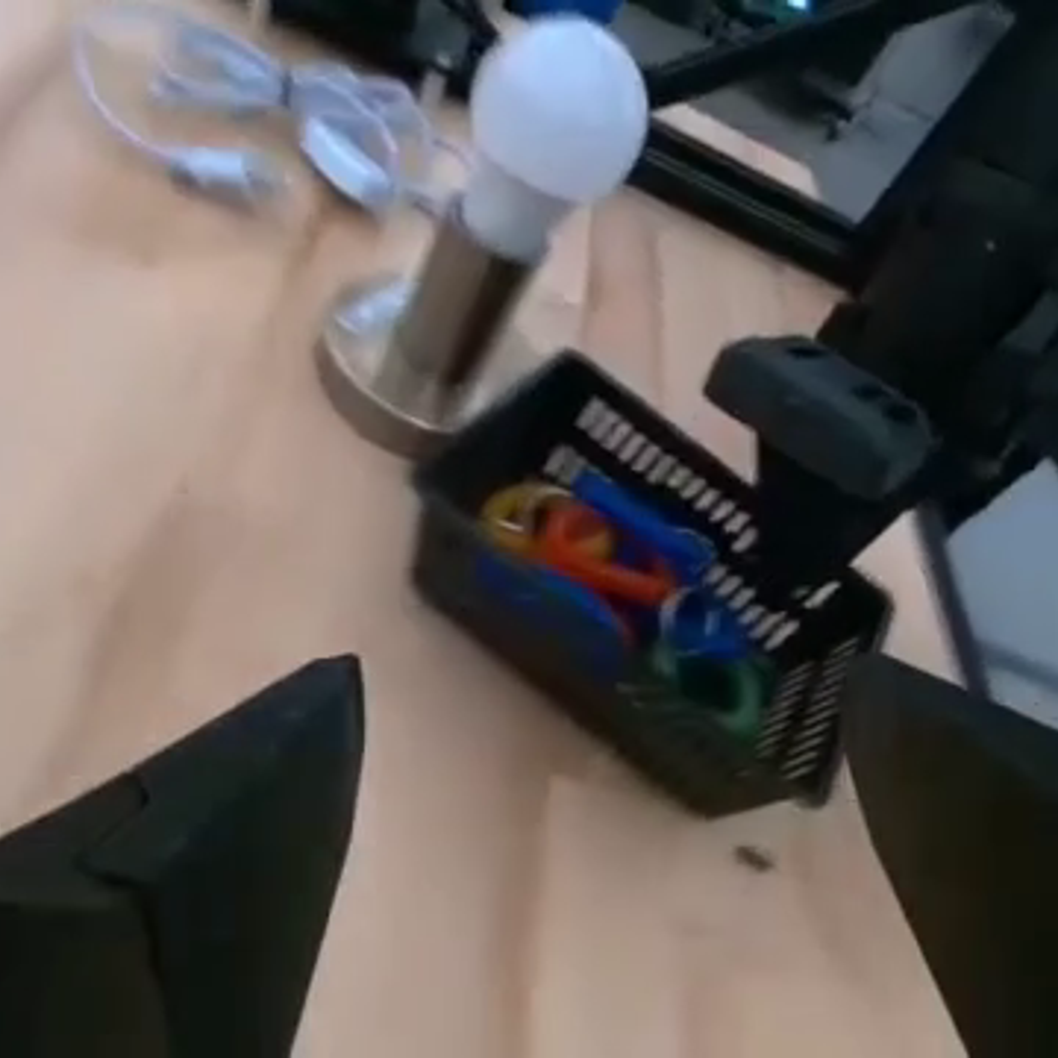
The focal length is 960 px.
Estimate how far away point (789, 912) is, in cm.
30.8
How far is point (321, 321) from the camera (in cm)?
38.8
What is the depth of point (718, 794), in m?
0.307
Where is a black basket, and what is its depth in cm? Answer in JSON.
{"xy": [565, 424], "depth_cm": 37.3}
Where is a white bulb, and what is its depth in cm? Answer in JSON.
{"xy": [559, 92], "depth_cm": 29.7}
